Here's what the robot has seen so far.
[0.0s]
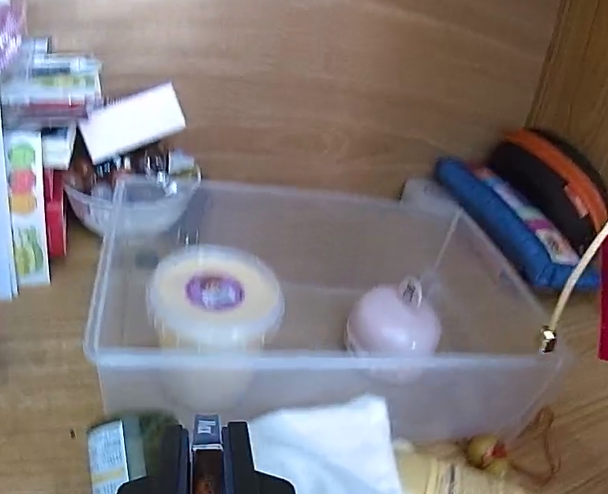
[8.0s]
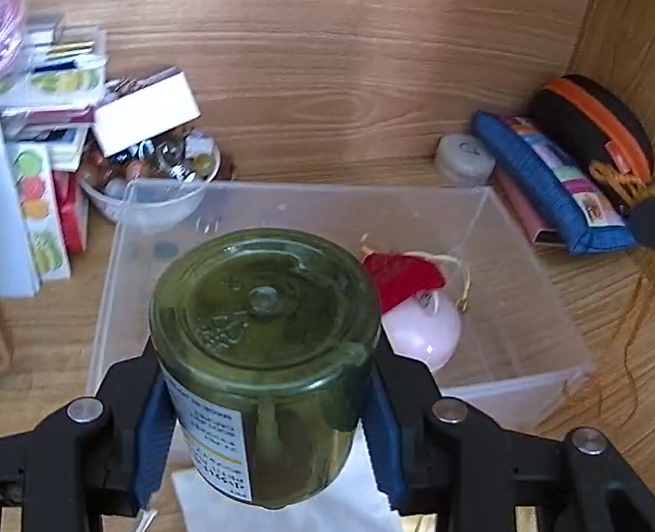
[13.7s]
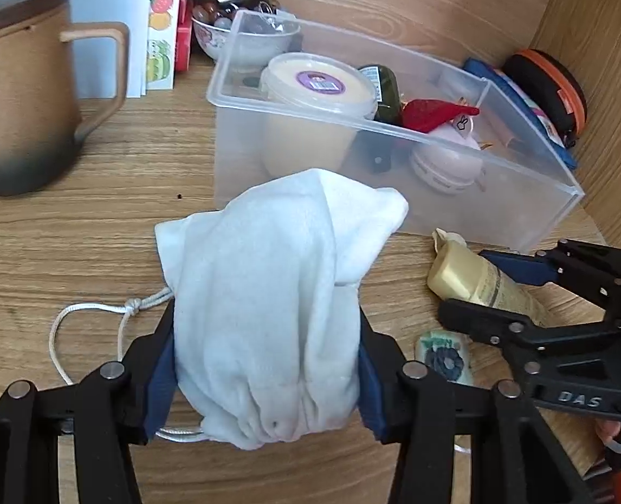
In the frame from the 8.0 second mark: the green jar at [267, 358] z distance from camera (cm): 7.5
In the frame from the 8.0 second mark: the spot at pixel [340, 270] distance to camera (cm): 9.0
